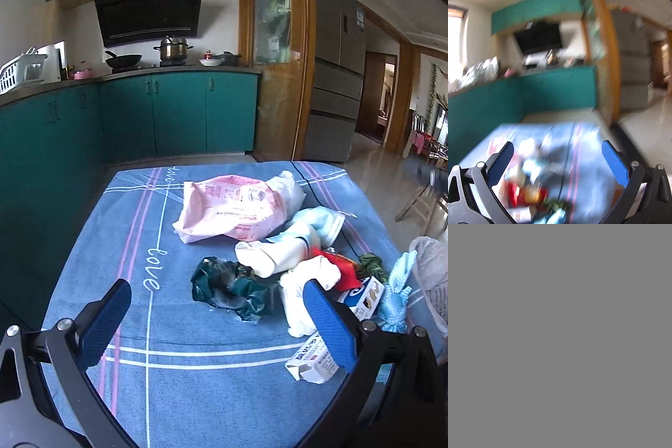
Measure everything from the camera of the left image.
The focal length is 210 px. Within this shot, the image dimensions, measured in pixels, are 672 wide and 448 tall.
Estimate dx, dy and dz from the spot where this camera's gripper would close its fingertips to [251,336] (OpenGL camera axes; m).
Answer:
(0.032, -0.077, -0.057)

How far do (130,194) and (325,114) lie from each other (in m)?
1.90

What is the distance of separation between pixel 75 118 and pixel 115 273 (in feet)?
3.85

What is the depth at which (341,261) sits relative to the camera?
210 millimetres

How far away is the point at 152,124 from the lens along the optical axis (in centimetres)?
148.8

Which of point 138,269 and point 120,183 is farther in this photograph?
point 120,183

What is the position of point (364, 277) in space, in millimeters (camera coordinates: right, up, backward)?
(168, -64, -205)

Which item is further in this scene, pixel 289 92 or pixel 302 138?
pixel 302 138

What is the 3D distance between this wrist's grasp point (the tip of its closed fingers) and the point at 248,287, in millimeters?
62

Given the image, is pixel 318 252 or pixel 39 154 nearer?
pixel 318 252

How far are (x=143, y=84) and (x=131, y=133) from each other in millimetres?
415

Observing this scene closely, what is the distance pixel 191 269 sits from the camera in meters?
0.25

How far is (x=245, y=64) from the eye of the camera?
160.6cm

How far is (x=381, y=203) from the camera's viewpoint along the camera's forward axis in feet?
4.60

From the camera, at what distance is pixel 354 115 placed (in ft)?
5.35

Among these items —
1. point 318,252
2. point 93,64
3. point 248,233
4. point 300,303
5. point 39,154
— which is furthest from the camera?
point 93,64

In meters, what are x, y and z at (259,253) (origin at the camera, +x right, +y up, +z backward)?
(0.035, -0.029, -0.207)

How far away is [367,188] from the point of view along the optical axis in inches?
62.45

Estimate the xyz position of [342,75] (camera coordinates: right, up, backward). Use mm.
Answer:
(1098, 1345, -1340)

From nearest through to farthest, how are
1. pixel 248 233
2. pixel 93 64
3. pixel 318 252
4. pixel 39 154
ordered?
pixel 318 252, pixel 248 233, pixel 39 154, pixel 93 64

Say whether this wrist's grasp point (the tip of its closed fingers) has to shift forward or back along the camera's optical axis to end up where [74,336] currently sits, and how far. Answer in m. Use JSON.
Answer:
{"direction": "back", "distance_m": 0.073}

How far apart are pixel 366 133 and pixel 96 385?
5.35m

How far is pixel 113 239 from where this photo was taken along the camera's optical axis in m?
0.28

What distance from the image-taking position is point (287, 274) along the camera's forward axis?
0.20 meters

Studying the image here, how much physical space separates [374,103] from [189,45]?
4.21 meters

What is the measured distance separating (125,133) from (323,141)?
5.784 ft

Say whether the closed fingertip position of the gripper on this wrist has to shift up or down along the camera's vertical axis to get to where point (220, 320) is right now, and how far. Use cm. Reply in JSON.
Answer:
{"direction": "down", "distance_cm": 6.5}
